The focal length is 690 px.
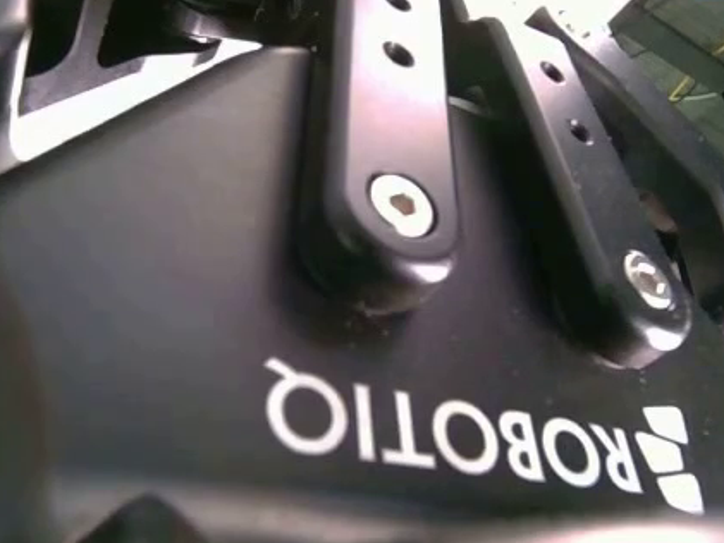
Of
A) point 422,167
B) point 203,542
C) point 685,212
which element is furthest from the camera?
point 685,212

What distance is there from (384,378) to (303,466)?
1.4 centimetres

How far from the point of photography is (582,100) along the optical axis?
0.110 m

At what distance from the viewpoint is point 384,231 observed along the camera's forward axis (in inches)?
2.85

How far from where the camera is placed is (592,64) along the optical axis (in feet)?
0.420

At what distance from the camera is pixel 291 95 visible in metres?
0.091

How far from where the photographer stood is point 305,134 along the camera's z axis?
86 millimetres

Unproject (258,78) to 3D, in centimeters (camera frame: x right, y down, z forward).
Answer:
(-1.4, -2.6, 9.0)

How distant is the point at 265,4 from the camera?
0.124 meters

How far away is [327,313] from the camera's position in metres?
0.072

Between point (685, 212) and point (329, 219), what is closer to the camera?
point (329, 219)

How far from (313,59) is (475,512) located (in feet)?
0.212

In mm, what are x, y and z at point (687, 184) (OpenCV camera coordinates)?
(57, -15, 118)

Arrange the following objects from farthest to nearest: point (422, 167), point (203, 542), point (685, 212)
point (685, 212) > point (422, 167) > point (203, 542)

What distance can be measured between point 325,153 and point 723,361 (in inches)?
2.55

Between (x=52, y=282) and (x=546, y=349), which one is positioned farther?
(x=546, y=349)

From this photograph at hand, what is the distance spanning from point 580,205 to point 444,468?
4.2 centimetres

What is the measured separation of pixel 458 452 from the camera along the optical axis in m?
0.070

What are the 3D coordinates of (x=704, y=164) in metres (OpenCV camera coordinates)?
(0.062, -0.019, 0.122)

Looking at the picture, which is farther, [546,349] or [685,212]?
[685,212]

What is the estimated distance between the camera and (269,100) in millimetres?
88

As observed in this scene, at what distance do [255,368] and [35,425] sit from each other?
19mm

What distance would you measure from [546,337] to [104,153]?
0.056 metres
